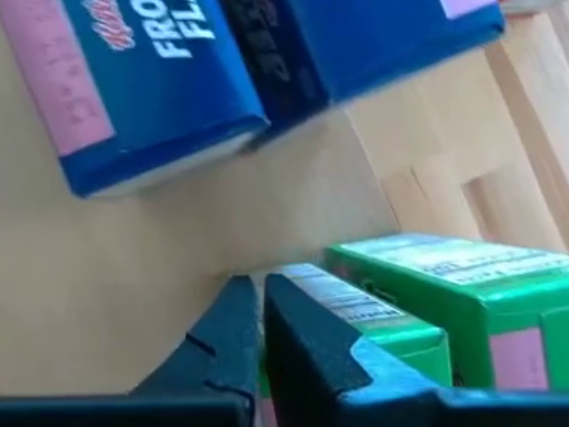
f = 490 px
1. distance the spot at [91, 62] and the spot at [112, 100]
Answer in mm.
8 mm
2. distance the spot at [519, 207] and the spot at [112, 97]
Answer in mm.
269 mm
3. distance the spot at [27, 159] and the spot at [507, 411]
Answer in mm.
212 mm
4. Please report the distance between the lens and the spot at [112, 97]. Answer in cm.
9.3 cm
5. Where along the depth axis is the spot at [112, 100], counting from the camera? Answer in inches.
3.7 in
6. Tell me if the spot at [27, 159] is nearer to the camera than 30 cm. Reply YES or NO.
YES
